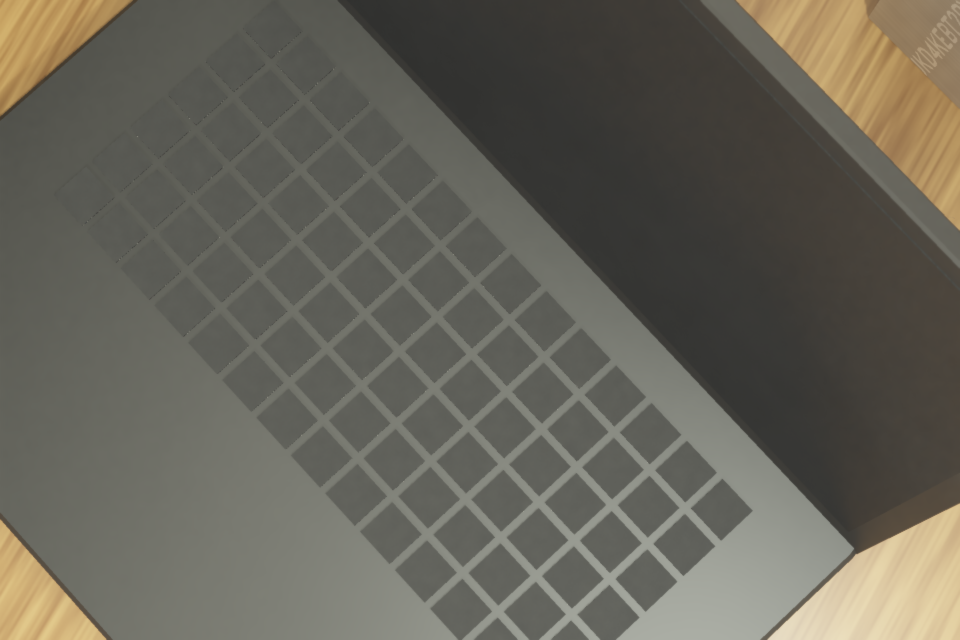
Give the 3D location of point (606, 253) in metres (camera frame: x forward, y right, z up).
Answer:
(0.721, 0.046, 0.024)

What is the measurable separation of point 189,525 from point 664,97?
251 millimetres

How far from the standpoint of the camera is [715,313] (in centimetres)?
68.3

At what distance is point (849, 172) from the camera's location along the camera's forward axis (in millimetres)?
551

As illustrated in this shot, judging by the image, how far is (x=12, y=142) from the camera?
2.464 ft

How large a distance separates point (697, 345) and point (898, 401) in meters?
0.108

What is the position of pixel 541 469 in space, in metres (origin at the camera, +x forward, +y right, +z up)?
(0.733, 0.023, -0.055)

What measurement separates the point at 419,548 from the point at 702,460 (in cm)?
10.9

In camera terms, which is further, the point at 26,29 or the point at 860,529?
the point at 26,29

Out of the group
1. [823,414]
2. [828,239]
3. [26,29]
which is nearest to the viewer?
[828,239]

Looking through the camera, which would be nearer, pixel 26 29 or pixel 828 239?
pixel 828 239

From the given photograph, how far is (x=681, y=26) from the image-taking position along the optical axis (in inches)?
22.34

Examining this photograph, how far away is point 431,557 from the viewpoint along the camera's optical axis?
0.728 metres

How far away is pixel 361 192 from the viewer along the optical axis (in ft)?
2.451

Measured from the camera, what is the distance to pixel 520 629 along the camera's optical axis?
725 millimetres

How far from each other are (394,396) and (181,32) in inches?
6.35

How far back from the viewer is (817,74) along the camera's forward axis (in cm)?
76.6
